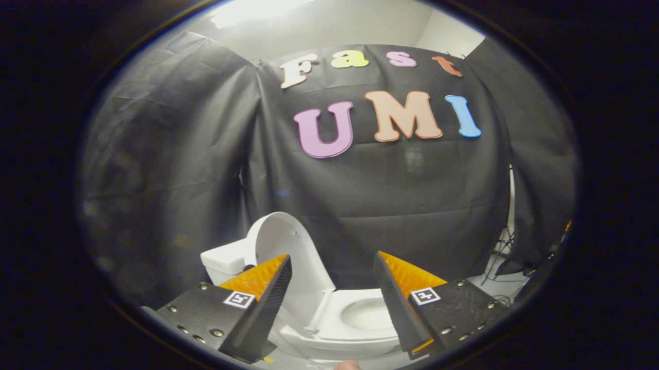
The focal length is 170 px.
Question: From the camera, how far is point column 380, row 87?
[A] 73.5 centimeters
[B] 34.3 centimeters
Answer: [A]

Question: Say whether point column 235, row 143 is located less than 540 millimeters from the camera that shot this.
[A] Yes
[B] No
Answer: [B]

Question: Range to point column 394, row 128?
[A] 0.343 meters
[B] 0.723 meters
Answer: [B]

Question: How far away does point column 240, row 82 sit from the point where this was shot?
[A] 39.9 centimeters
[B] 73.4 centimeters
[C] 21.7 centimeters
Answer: [B]

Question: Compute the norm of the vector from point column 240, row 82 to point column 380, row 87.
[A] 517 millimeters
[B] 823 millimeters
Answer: [B]

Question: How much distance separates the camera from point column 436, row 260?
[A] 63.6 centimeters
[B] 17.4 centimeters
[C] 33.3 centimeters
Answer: [A]

